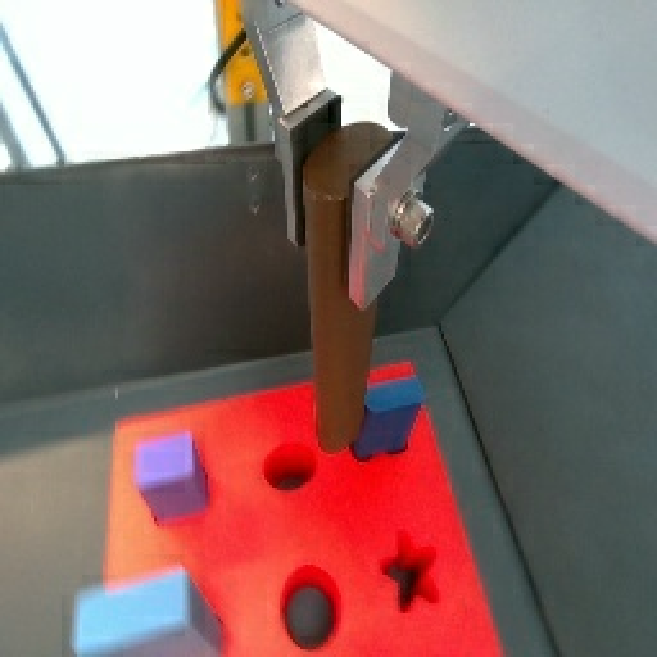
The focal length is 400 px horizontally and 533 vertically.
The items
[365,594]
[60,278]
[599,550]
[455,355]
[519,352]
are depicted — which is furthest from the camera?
[455,355]

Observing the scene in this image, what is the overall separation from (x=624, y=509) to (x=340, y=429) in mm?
203

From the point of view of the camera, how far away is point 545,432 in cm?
31.4

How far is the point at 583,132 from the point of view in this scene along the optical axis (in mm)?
60

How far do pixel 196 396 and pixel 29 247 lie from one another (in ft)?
0.496

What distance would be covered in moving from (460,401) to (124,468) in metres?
0.284

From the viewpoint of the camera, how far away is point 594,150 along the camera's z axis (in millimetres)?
60

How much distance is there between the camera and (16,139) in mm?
298

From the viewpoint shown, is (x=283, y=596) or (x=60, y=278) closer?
(x=283, y=596)

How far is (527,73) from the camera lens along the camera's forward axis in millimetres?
62

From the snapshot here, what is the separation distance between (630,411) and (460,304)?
155 mm

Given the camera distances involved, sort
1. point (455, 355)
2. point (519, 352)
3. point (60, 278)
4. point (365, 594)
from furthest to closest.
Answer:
1. point (455, 355)
2. point (519, 352)
3. point (60, 278)
4. point (365, 594)

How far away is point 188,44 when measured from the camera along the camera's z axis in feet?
1.052

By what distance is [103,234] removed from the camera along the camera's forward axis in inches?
11.53

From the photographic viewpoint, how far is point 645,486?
0.263 meters

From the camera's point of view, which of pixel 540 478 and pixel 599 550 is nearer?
pixel 599 550

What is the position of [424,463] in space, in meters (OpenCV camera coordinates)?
(0.075, 0.074, 0.290)

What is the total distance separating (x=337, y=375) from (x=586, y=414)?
216 mm

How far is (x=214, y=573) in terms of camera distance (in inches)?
9.82

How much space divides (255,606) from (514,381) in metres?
0.246

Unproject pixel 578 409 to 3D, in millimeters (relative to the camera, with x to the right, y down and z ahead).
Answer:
(195, 46, 301)

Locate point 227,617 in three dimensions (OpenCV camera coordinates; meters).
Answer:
(-0.056, 0.130, 0.238)

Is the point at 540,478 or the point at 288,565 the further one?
the point at 540,478
